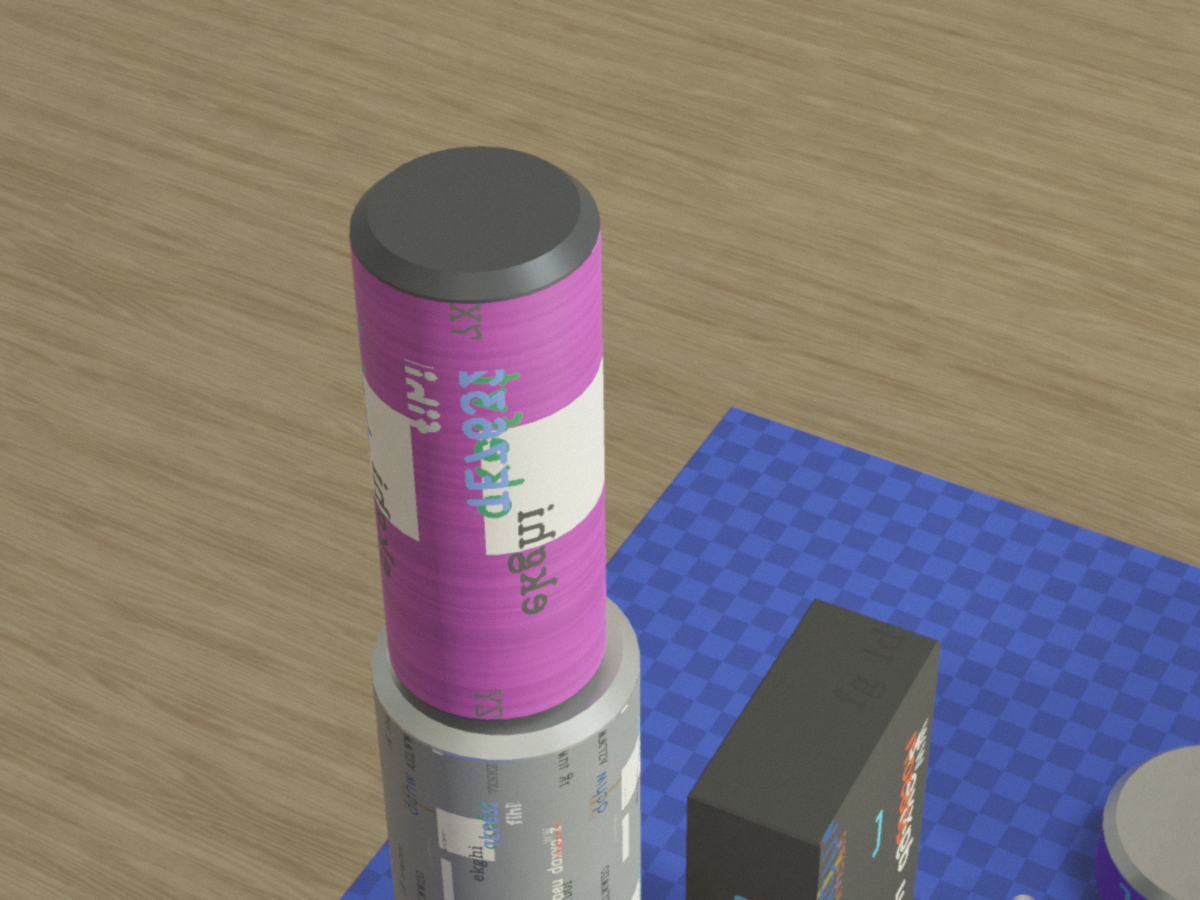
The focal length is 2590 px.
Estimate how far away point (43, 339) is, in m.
2.468
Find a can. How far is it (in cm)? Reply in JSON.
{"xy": [485, 427], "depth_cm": 55.0}
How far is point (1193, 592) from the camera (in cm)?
104.3
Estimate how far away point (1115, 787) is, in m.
0.924
